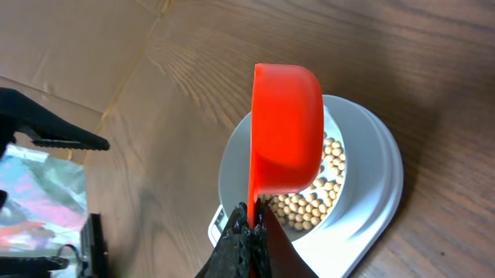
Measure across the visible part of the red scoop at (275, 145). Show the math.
True size ~ 2.7 cm
Endpoints: (251, 145), (321, 147)
Size in the image = sqrt((321 - 251)**2 + (147 - 145)**2) = 70 px
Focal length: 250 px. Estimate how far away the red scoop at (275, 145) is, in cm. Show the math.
Depth = focal length * true size / size in the image = 250 * 2.7 / 70 = 9.6 cm
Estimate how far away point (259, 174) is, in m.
0.09
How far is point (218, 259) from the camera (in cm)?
6.1
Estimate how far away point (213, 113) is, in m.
0.42
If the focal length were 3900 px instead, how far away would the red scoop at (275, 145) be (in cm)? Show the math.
Depth = focal length * true size / size in the image = 3900 * 2.7 / 70 = 150.4 cm
